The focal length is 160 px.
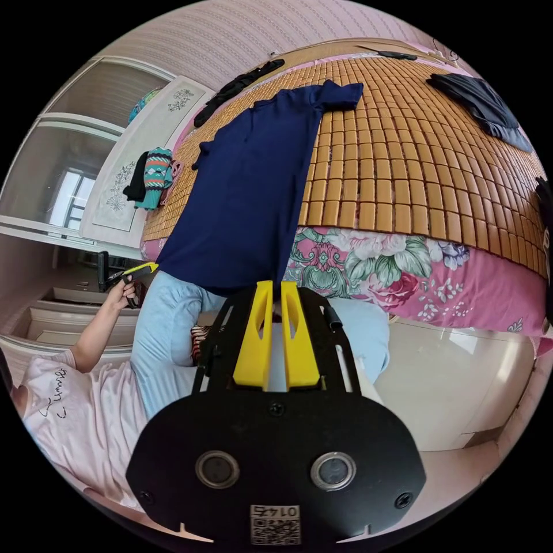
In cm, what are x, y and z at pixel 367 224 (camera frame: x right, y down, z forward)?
(11.0, -7.1, 17.5)

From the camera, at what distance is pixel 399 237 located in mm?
155

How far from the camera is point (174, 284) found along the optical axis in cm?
43.2

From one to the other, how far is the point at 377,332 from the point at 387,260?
0.088 meters

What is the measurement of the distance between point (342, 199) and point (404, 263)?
4.59 inches

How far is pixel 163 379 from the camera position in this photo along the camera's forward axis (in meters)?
0.240

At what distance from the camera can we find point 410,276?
0.149 m

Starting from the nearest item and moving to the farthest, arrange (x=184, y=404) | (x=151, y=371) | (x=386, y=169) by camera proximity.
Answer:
(x=184, y=404) → (x=386, y=169) → (x=151, y=371)

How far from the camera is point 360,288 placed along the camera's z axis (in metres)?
0.186

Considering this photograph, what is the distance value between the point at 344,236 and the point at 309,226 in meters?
0.055

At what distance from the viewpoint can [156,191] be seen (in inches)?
21.80

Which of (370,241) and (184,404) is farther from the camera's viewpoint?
(370,241)

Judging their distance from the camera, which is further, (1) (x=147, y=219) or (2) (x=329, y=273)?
(1) (x=147, y=219)

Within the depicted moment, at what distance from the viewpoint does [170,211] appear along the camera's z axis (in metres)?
0.566

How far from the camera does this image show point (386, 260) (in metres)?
0.164

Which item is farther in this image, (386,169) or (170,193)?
(170,193)

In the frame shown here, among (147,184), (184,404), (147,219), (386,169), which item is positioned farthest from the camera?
(147,219)

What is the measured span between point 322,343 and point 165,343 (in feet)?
1.344

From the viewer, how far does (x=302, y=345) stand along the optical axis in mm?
71

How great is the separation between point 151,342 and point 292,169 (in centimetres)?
48.7

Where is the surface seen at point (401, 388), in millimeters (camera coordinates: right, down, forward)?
(508, 436, 455)

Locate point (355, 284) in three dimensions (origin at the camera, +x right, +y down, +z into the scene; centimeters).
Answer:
(9.7, 0.3, 18.9)

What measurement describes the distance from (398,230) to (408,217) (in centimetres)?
2.2
